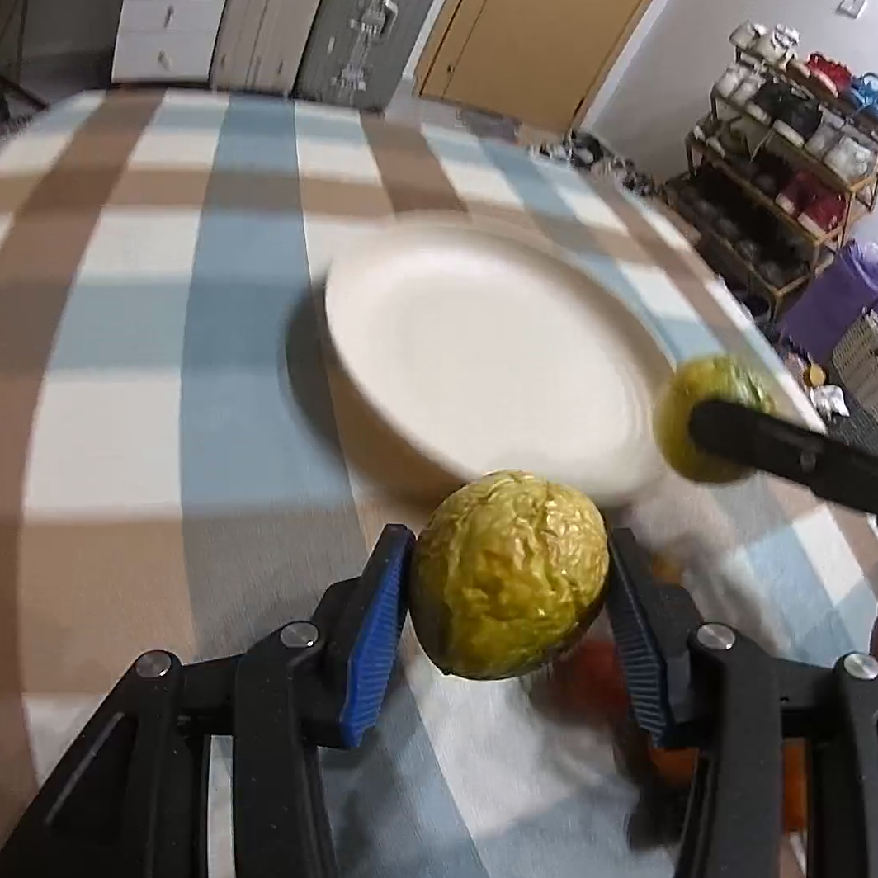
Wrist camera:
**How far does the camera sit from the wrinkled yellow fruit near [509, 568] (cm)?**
approximately 9.6 centimetres

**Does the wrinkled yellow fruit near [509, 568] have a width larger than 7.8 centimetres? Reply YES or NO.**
NO

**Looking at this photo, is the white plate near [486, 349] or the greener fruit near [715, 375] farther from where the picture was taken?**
the white plate

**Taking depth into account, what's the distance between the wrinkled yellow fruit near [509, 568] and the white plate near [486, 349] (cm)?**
approximately 17.4 centimetres

